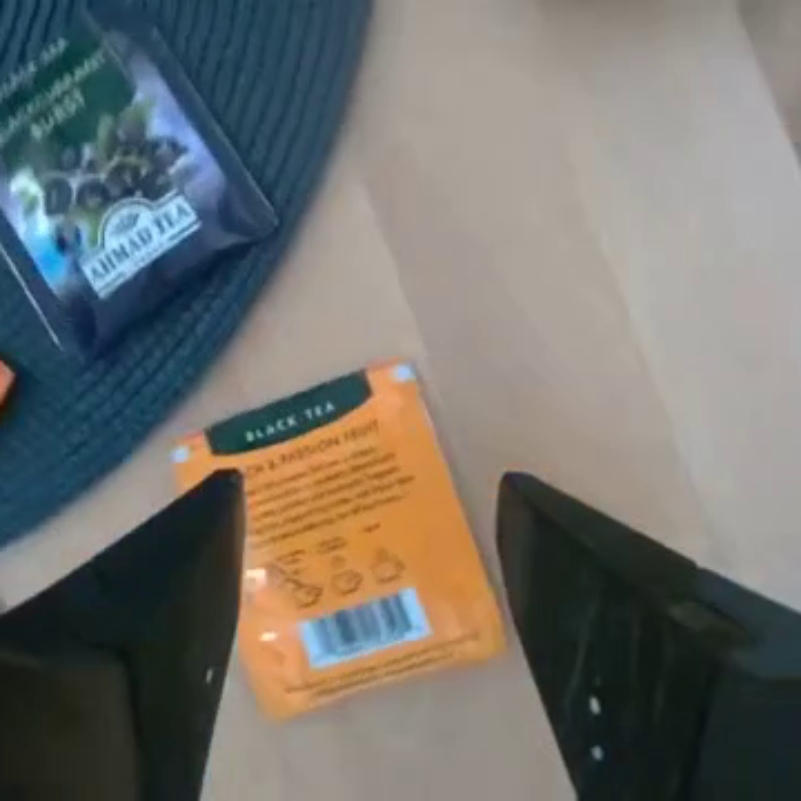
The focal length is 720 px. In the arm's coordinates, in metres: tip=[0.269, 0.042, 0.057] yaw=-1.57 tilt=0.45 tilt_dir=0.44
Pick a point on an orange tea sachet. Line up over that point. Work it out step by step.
Orange tea sachet: at (343, 535)
Where the gripper would land: (407, 490)
Offset right in the picture ≈ -0.015 m
Offset up in the picture ≈ -0.011 m
Picture right, in the arm's axes = (cos(yaw), sin(yaw)) = (cos(-1.57), sin(-1.57)) = (0.001, -1.000)
Picture up, in the arm's axes = (-sin(yaw), cos(yaw)) = (1.000, 0.001)
Move = offset right · picture right + offset up · picture up = -0.015 · (0.001, -1.000) + (-0.011) · (1.000, 0.001) = (-0.011, 0.015) m
Target = tip + move = (0.269, 0.042) + (-0.011, 0.015) = (0.258, 0.057) m
Length of the move = √((-0.011)² + 0.015²) = 0.019 m
Already lined up (within 0.02 m)? 0.019 < 0.02, so yes
